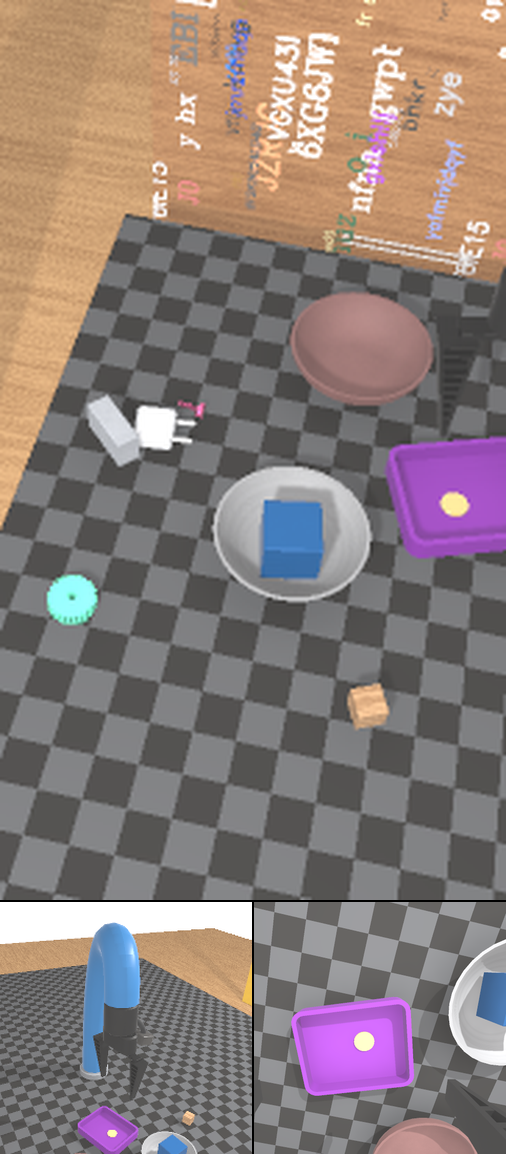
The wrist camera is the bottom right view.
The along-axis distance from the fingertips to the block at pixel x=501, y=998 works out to 9.2 centimetres.
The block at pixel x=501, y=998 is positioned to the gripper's right.
